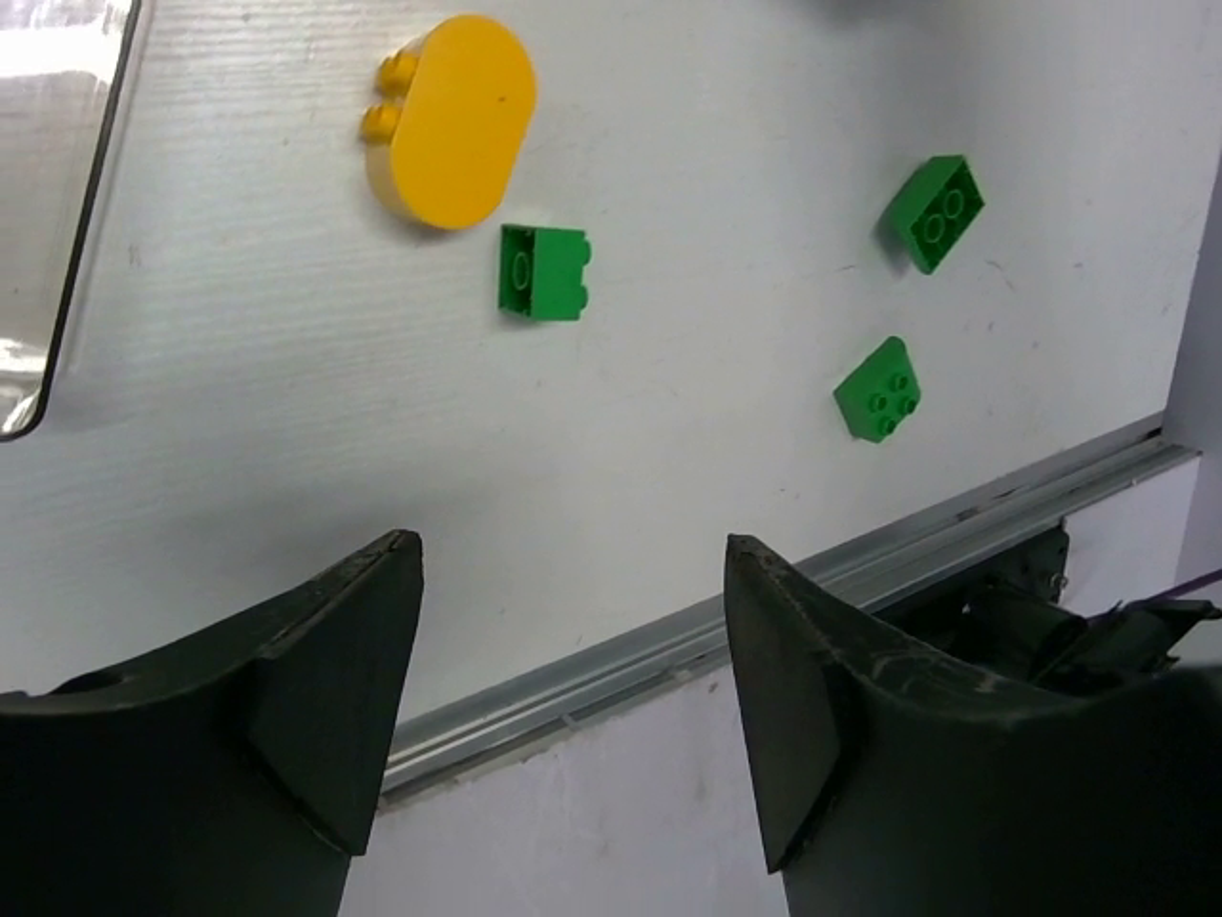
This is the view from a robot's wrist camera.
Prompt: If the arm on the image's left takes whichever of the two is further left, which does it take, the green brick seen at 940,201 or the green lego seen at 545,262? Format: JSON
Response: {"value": "the green lego"}

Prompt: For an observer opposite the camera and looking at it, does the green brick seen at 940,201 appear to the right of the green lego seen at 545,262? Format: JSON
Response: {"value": "no"}

